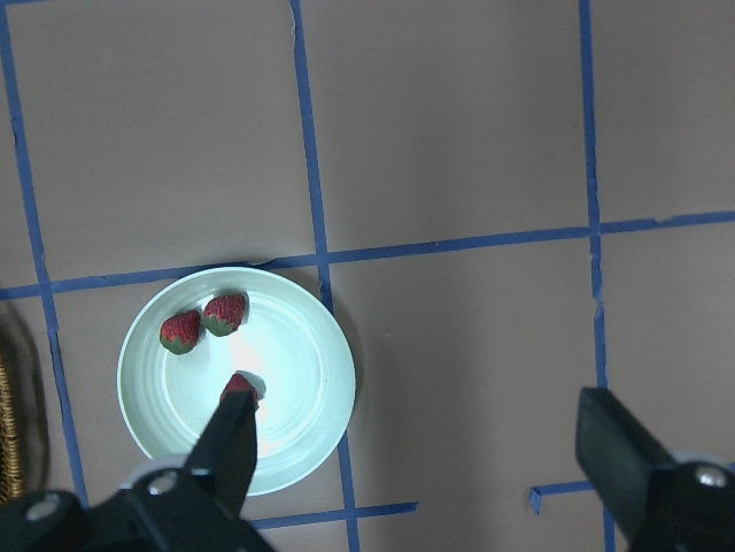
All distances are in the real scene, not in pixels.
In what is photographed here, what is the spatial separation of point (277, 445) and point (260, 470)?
0.026 meters

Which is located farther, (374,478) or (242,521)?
(374,478)

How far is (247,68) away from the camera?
0.447m

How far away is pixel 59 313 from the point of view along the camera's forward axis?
0.465 m

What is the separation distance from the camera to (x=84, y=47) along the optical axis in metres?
0.441

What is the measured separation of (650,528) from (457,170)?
15.87 inches

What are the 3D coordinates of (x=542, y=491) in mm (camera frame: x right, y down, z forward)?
(154, 201, 497)

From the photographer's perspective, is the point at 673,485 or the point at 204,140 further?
the point at 204,140

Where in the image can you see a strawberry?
(239,383)

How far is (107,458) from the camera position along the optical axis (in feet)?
1.580

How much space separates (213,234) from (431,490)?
30.3 cm

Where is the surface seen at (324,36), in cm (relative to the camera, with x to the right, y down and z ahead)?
(-4.4, -19.8, 44.6)

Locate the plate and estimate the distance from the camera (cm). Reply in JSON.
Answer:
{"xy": [300, 346], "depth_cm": 46.8}

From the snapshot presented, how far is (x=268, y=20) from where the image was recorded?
17.45 inches

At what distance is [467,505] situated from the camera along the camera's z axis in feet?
1.628

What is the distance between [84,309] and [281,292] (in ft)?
0.573

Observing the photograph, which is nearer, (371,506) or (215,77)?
(215,77)

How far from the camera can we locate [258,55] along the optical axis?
44.6 centimetres

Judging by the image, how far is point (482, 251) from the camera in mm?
470
